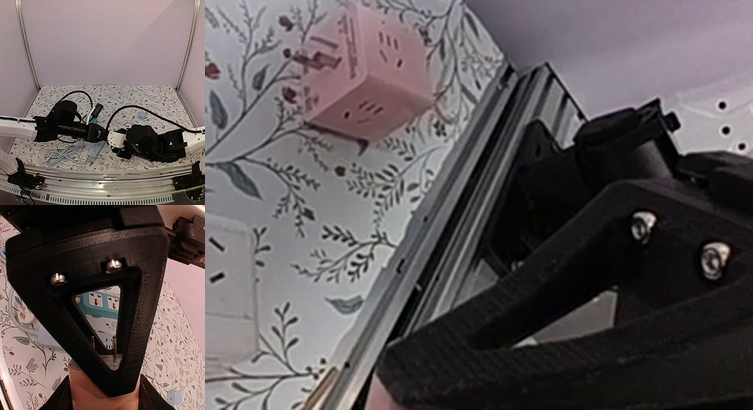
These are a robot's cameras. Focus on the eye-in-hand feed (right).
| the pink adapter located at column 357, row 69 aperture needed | 79 mm |
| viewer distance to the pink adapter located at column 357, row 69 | 357 mm |
